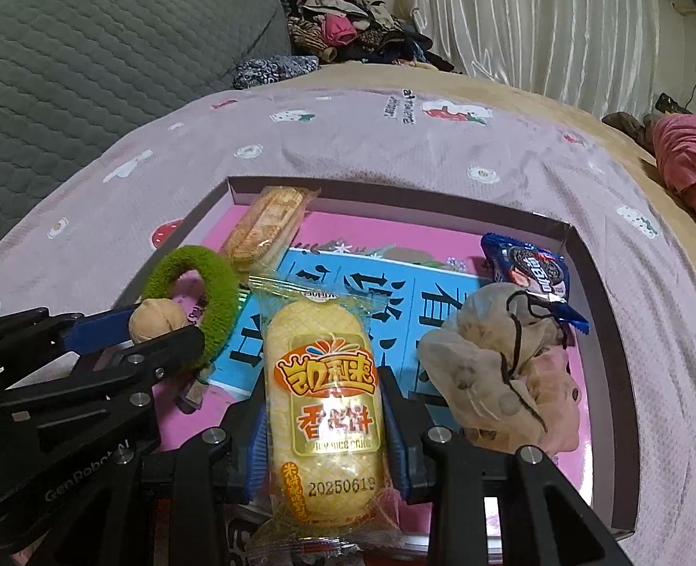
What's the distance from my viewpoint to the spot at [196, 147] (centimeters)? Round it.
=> About 38 centimeters.
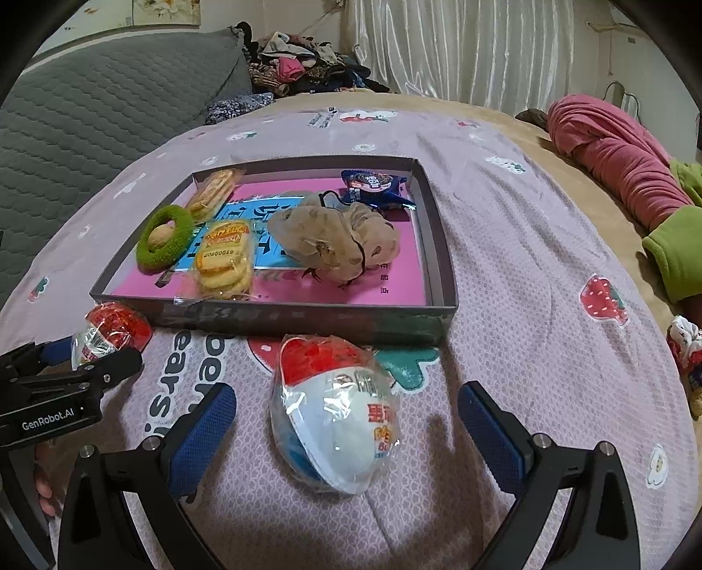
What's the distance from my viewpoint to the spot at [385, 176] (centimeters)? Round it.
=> About 25 centimeters.
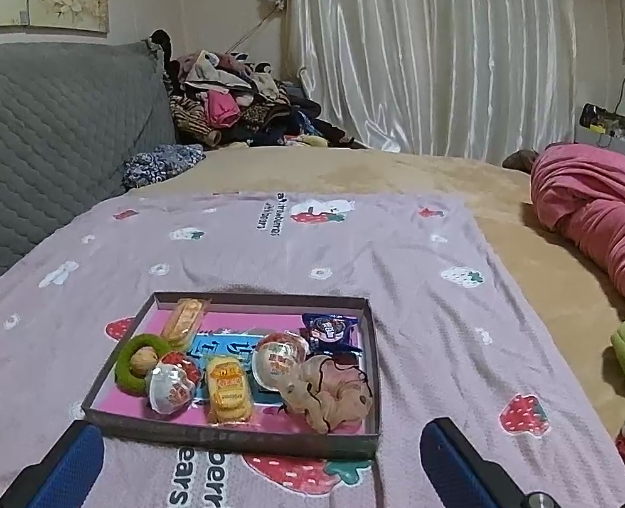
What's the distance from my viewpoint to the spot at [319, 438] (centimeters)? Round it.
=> About 31 centimeters.
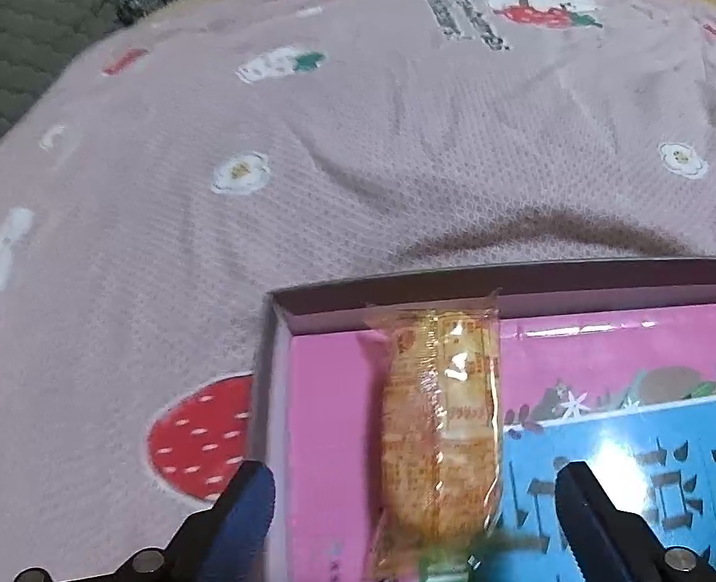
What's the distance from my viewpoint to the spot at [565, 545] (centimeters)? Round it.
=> About 13 centimeters.
